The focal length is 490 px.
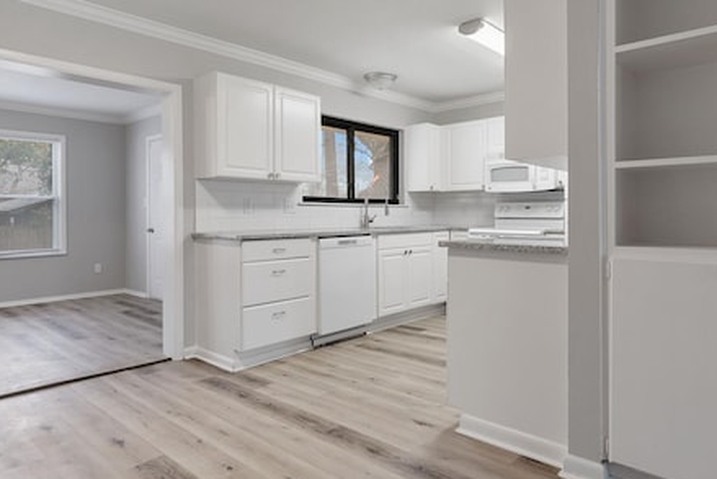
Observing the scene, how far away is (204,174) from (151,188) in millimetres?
3160

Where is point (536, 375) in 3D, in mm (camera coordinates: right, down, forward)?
(753, 570, 2029)

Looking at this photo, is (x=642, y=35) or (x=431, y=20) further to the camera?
(x=431, y=20)

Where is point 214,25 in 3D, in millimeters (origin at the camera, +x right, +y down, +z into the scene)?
(-1017, -1529, 3528)

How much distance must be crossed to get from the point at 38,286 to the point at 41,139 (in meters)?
1.81

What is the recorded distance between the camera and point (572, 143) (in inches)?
72.2

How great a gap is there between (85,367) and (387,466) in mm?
2517

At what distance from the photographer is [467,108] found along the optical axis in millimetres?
5676

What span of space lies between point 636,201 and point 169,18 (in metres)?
3.15

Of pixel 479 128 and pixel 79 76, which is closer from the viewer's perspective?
pixel 79 76

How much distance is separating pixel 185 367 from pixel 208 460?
57.5 inches

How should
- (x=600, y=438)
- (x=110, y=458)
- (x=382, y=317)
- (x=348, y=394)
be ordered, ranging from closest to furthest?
1. (x=600, y=438)
2. (x=110, y=458)
3. (x=348, y=394)
4. (x=382, y=317)

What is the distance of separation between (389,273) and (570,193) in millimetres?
2657

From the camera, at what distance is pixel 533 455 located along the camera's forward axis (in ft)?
6.76

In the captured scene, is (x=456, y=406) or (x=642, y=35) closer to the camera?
(x=642, y=35)

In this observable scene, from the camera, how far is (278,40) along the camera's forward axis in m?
3.82

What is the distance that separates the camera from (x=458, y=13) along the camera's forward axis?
3271mm

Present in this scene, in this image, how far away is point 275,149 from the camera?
391 cm

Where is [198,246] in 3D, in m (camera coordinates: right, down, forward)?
(-1.19, 0.05, 3.75)

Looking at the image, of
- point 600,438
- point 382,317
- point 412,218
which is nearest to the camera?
point 600,438

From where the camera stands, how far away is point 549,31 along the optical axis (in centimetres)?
204

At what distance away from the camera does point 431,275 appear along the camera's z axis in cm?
488

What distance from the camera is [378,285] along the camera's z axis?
4.31 m
